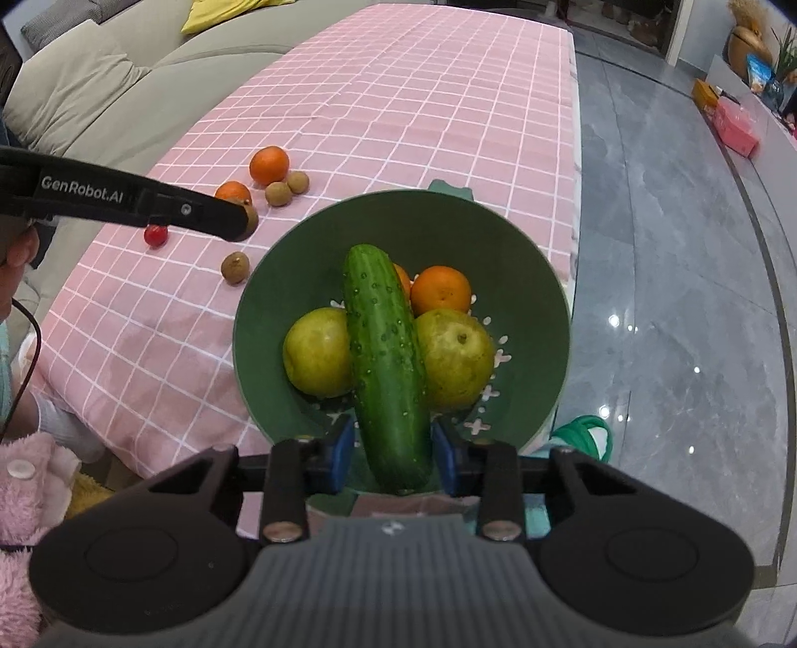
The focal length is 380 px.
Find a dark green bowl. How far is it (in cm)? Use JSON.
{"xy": [422, 228], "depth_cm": 25.9}
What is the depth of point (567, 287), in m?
0.294
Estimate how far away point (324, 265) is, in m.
0.268
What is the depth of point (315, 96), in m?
0.474
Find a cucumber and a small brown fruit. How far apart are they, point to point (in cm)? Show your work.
Cucumber: pixel (391, 408), depth ≈ 14.1 cm
Small brown fruit: pixel (236, 264), depth ≈ 30.6 cm
Offset across the image ≈ 16.4 cm
Depth offset = 30.6 - 14.1 = 16.5 cm
Straight-line distance = √(offset across the image² + depth offset²) = √(16.4² + 16.5²) = 23.3 cm
